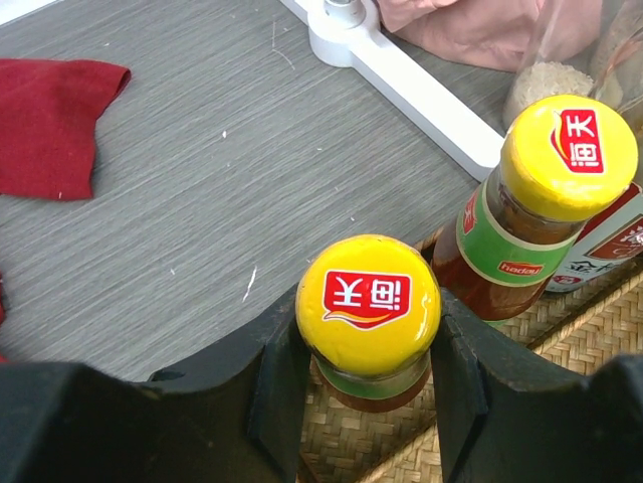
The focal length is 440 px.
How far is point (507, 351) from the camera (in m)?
0.089
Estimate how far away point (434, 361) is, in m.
0.133
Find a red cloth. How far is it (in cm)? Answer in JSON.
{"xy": [29, 105], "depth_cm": 30.6}
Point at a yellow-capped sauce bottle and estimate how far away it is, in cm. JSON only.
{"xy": [369, 301], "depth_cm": 10.3}
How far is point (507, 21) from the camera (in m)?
0.318
